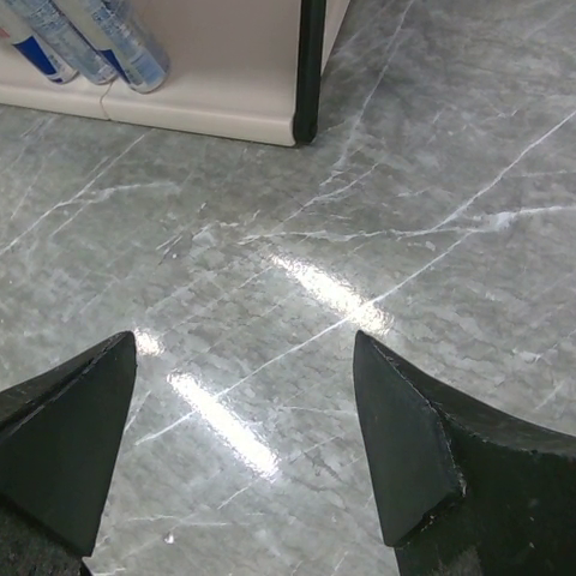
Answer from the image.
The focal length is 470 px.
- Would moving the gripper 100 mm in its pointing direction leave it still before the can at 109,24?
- Yes.
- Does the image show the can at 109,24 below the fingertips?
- No.
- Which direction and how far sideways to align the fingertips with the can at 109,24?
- Left by 5.1 in.
